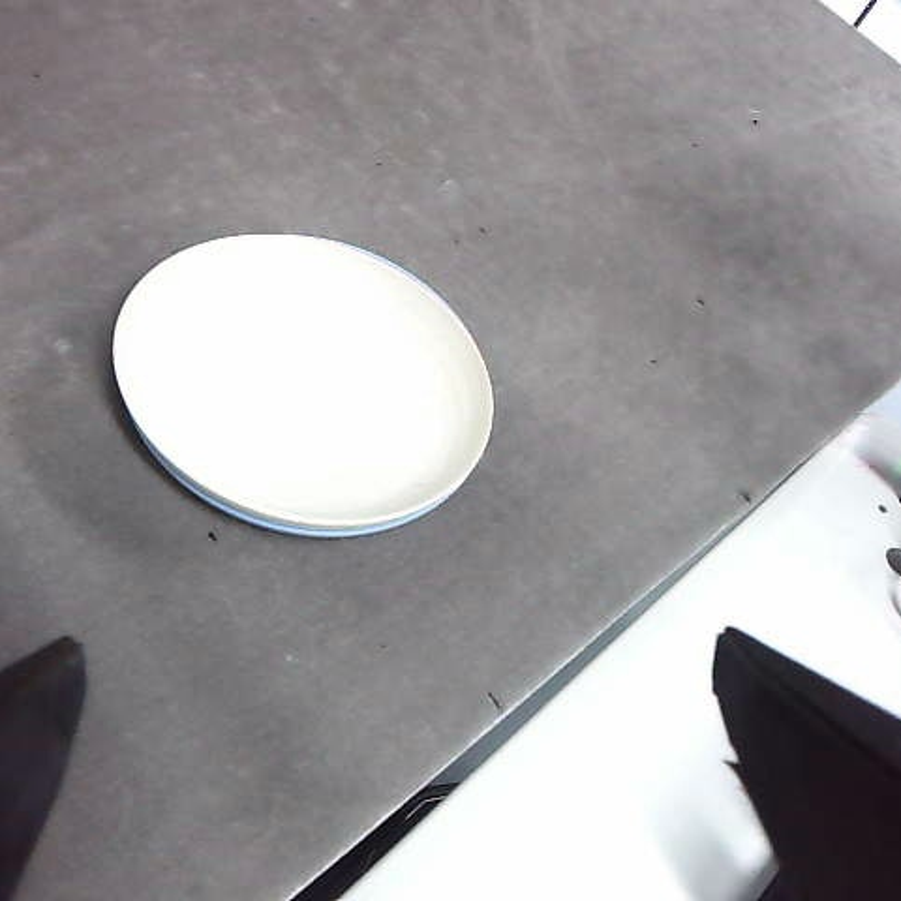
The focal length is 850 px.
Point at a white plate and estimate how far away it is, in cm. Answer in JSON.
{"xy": [303, 383], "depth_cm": 47.6}
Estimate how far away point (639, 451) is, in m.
0.520
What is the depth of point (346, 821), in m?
0.365
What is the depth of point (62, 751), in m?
0.116
